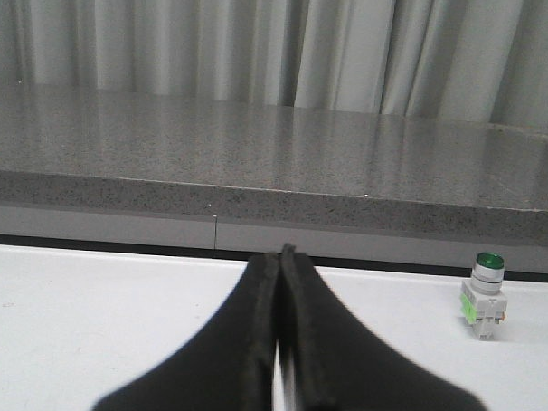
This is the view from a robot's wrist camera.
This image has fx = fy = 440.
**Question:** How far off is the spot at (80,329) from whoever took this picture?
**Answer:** Close to 16.3 in.

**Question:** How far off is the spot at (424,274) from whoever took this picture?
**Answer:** Close to 22.2 in.

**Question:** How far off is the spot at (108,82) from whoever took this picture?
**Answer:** Close to 43.7 in.

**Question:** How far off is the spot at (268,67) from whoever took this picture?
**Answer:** Close to 42.5 in.

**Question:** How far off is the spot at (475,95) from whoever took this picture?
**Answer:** Close to 44.1 in.

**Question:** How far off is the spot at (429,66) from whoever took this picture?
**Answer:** Close to 41.9 in.

